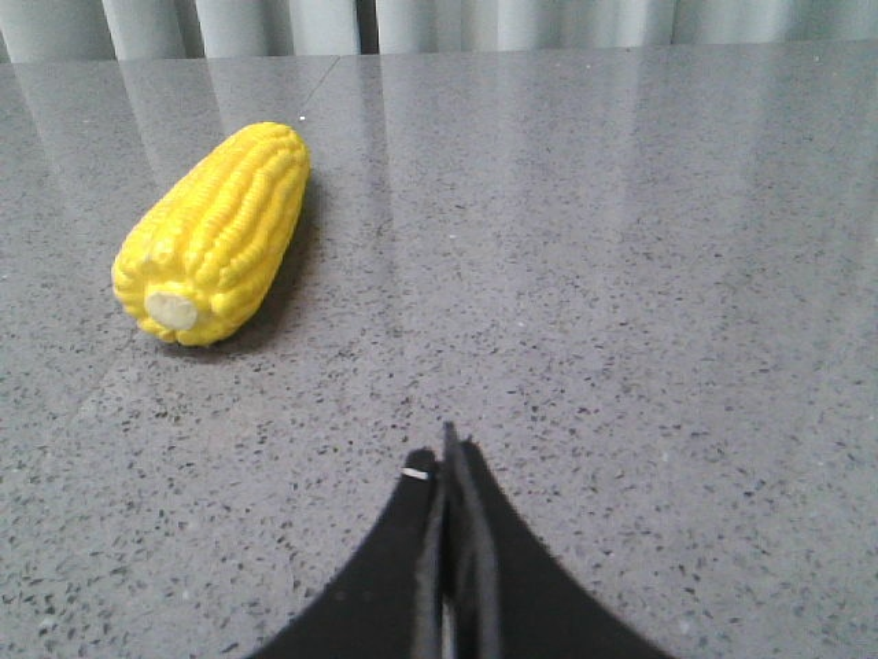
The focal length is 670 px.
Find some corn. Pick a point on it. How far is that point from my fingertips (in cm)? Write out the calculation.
Where the fingertips would meet: at (451, 499), depth ~ 11.7 cm
Corn: at (196, 267), depth ~ 22.6 cm
Ahead = object depth - fingertip depth = 22.6 - 11.7 = 10.9 cm
Right of the fingertips ~ -8.2 cm
Down from the fingertips ~ -4.7 cm
Straight-line distance = sqrt(ahead**2 + right**2 + down**2) = sqrt(10.9**2 + (-8.2)**2 + (-4.7)**2) = 14.4 cm
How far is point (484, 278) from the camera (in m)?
0.28
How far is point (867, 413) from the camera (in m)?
0.21
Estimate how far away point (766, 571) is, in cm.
16.3
